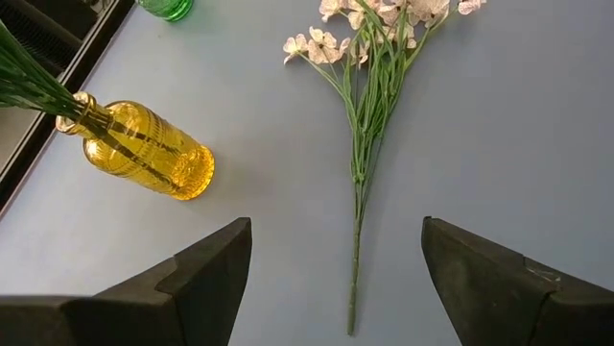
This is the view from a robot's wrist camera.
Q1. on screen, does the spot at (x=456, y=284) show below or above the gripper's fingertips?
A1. below

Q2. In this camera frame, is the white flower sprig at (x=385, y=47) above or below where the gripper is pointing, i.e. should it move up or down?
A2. up

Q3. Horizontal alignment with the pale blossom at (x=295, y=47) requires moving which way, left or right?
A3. left

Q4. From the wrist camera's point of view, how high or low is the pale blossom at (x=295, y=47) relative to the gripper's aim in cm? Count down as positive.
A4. -7.0

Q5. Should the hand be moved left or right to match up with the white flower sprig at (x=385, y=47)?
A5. right

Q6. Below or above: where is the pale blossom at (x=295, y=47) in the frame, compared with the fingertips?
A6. above

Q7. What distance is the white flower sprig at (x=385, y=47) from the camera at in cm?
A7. 27.3

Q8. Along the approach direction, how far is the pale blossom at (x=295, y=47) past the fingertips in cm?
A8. 25.1

